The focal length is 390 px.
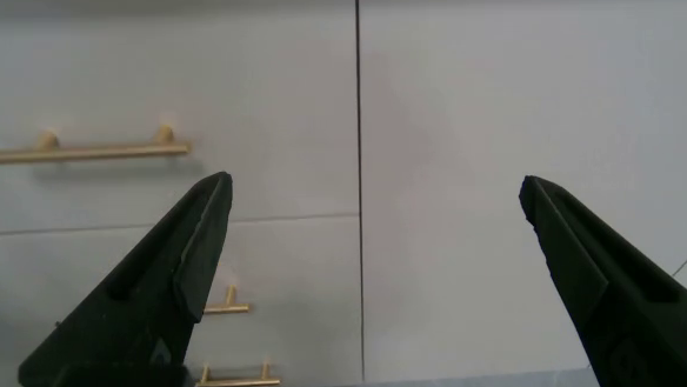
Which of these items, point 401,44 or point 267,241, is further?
point 267,241

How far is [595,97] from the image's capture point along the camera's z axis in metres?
0.297

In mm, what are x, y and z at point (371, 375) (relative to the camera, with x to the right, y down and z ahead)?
(53, 348, 731)

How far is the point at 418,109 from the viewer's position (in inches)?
11.91

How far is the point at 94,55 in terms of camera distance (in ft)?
0.848

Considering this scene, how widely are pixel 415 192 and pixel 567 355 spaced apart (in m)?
0.584

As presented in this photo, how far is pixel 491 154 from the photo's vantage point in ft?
1.112

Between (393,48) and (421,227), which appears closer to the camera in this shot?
(393,48)

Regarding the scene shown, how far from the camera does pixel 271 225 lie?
0.391 metres

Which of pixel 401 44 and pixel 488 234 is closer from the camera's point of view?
pixel 401 44

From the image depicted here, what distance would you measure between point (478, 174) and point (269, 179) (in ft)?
0.629

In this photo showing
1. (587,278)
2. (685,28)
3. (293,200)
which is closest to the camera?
(587,278)

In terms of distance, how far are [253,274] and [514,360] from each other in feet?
1.821

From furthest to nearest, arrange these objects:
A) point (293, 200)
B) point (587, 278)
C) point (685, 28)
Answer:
point (293, 200) > point (685, 28) > point (587, 278)

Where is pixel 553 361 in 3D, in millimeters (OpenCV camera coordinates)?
(410, 328, 737)

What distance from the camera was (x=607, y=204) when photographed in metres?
0.395

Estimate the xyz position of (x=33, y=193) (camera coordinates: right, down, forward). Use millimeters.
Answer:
(-274, 0, 344)

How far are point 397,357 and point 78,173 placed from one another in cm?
55.1

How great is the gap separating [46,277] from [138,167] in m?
0.221

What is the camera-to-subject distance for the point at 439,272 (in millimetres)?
471

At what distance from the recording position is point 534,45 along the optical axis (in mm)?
263

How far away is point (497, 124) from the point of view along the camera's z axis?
1.034 feet

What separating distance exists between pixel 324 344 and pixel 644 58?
1.751 feet
